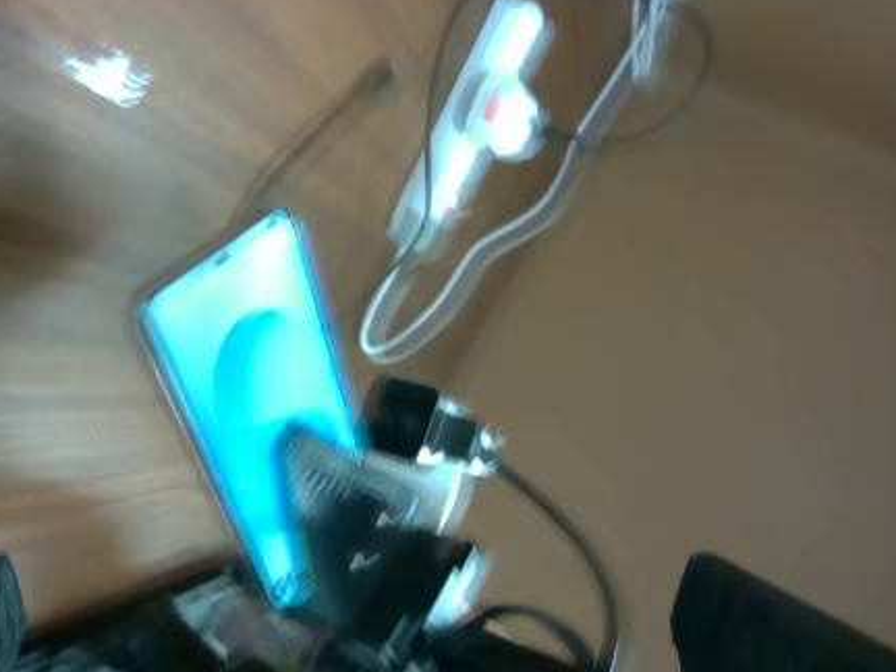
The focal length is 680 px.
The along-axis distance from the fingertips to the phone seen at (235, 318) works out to 151 mm.
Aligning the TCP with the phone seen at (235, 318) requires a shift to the left.
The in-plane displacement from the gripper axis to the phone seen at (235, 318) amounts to 42 mm to the left and 24 mm down.
